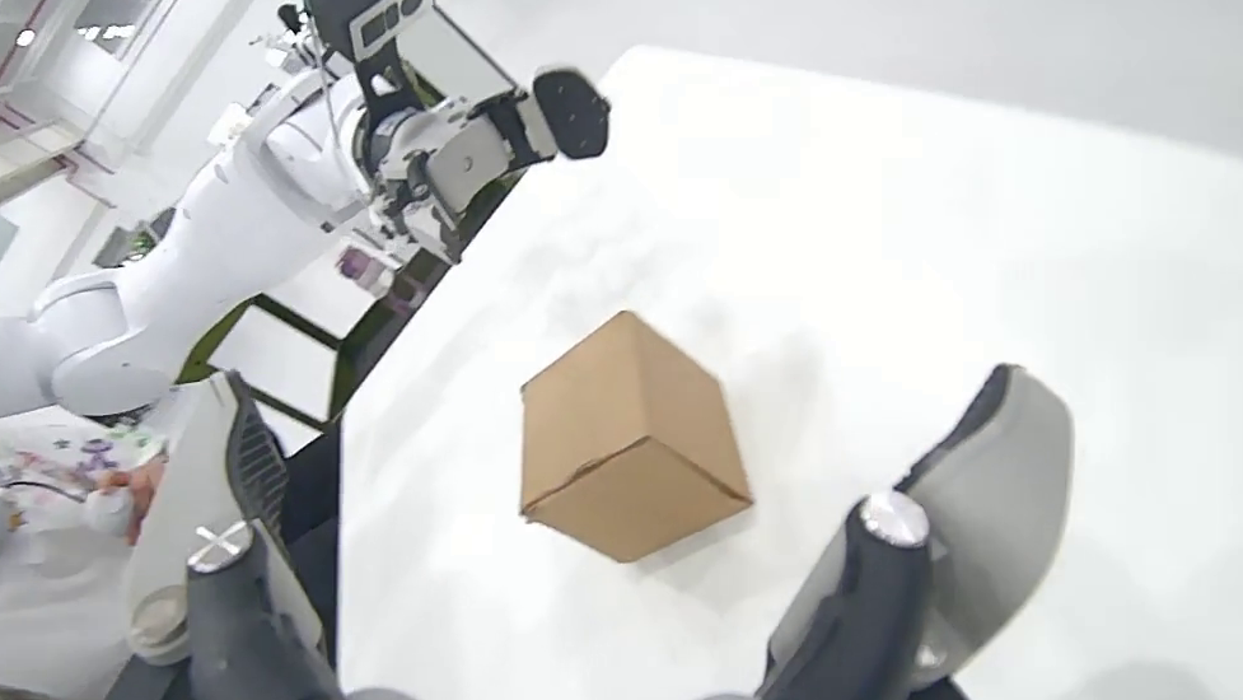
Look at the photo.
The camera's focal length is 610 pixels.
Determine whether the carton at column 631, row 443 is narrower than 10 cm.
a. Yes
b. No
b

